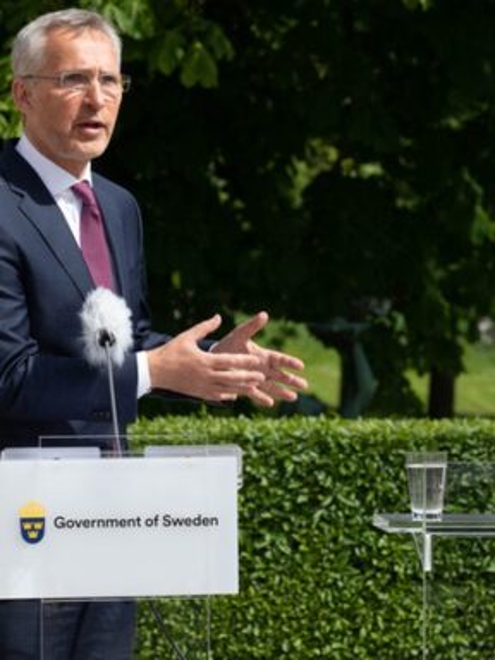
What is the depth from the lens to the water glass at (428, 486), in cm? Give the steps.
Edge pixels: (426, 452), (426, 520)
True size across the line of sight ≈ 21.7 cm
Size in the image = 520 - 452 = 68 px
Focal length ≈ 3710 px
Depth = focal length × true size / size in the image = 3710 × 21.7 / 68 = 1183.9 cm
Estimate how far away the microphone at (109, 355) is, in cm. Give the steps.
Edge pixels: (102, 286), (117, 455)
True size across the line of sight ≈ 39.0 cm
Size in the image = √((117 - 102)² + (455 - 286)²) = 170 px
Depth = focal length × true size / size in the image = 3710 × 39.0 / 170 = 851.1 cm
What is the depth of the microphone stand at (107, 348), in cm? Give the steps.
Edge pixels: (106, 330), (115, 455)
True size across the line of sight ≈ 28.8 cm
Size in the image = √((115 - 106)² + (455 - 330)²) = 125 px
Depth = focal length × true size / size in the image = 3710 × 28.8 / 125 = 854.8 cm
